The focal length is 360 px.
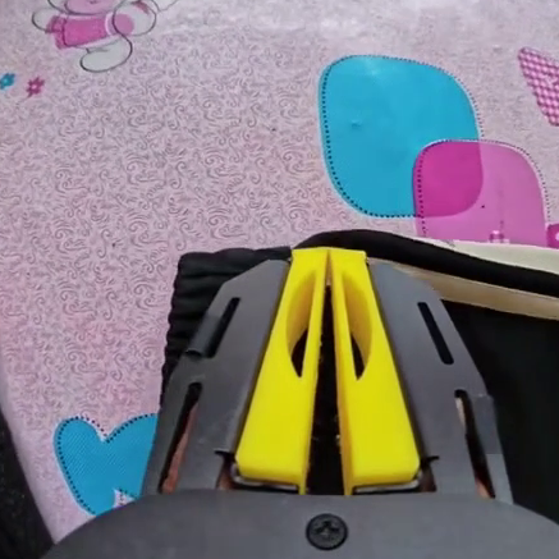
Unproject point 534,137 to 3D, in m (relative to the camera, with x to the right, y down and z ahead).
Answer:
(0.235, -0.131, 0.265)

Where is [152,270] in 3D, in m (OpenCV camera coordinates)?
(-0.082, -0.005, 0.226)

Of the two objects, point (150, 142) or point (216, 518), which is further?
point (150, 142)

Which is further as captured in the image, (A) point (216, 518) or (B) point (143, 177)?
(B) point (143, 177)

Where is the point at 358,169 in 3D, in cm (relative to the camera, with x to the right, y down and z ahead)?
(5.6, -7.8, 24.4)

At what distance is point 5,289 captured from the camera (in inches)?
8.39

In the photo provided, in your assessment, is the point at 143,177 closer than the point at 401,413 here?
No

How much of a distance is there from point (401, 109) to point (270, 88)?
10.2 cm

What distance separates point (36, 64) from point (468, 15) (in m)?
0.385

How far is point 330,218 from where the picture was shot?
0.791ft

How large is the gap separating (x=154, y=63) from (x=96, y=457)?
0.281 metres

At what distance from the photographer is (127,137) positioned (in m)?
0.222

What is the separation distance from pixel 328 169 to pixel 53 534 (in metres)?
0.353

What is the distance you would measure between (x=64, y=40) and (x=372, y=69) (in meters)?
0.245

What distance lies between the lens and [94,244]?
8.70 inches

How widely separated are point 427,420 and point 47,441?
263mm

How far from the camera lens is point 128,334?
22.5cm

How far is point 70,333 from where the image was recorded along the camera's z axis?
220mm

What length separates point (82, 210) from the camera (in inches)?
8.64

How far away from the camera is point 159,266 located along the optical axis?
8.93 inches

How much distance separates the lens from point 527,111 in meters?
0.265
